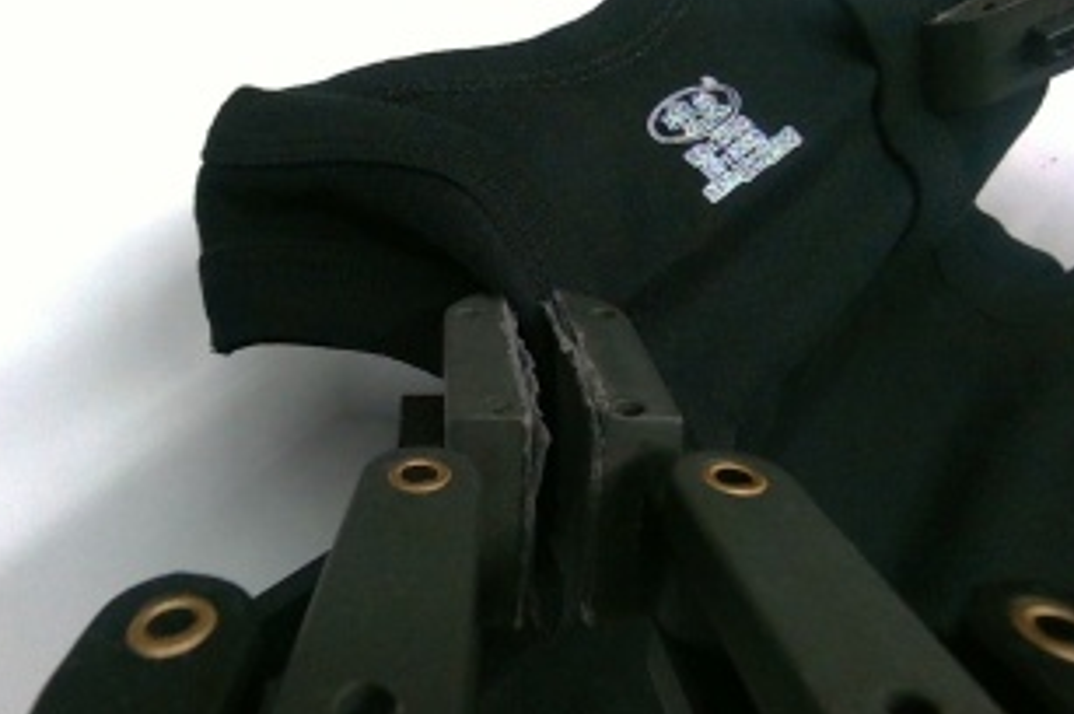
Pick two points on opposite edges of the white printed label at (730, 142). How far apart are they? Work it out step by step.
Actual size ≈ 2.2 cm
Endpoints: (684, 89), (758, 173)
Size in the image = √((758 - 684)² + (173 - 89)²) = 112 px
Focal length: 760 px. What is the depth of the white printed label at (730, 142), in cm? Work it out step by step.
Depth = focal length × actual size / size in the image = 760 × 2.2 / 112 = 14.9 cm
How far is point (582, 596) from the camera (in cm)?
8.3
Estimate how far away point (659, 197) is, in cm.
13.2
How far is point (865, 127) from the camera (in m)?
0.170
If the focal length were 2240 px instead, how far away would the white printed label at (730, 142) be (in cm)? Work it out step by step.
Depth = focal length × actual size / size in the image = 2240 × 2.2 / 112 = 44.0 cm
